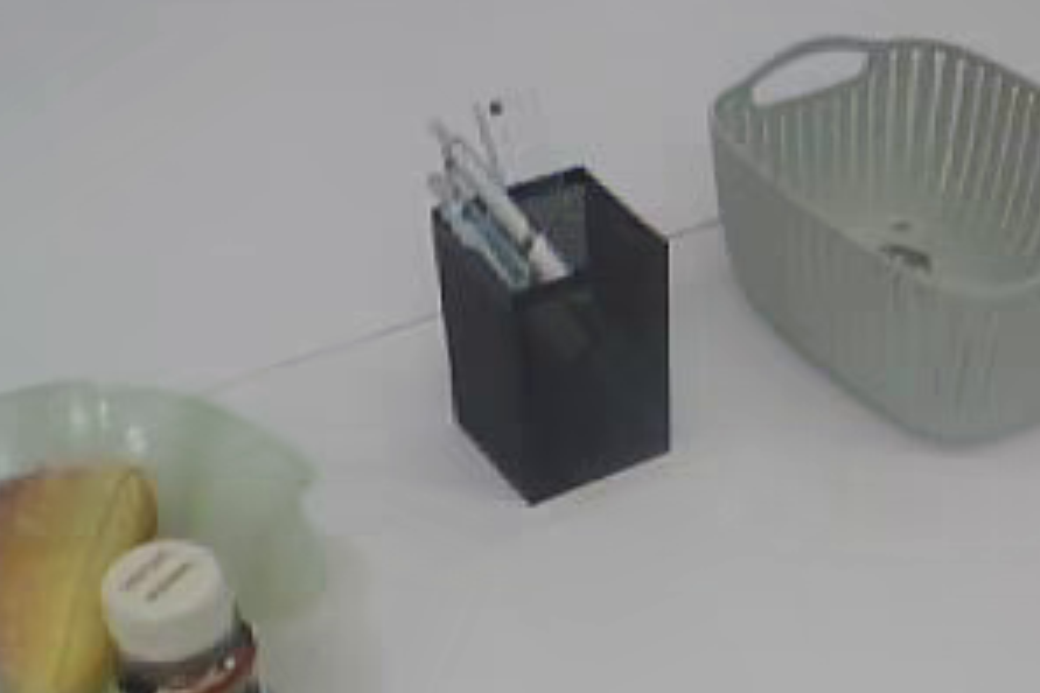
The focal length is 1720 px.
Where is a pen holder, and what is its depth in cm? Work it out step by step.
Pixel: (565, 358)
Opposite edges: (543, 180), (578, 486)
Span in pixels = √((578 − 543)² + (486 − 180)²) = 308 px
Real span ≈ 12.9 cm
Distance from the camera = focal length × real span / span in pixels = 1720 × 12.9 / 308 = 72.0 cm
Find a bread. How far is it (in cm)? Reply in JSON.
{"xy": [36, 544], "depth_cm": 61.8}
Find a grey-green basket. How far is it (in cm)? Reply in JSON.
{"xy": [947, 236], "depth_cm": 88.2}
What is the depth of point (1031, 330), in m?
0.712
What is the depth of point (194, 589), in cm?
45.4
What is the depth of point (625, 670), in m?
0.662
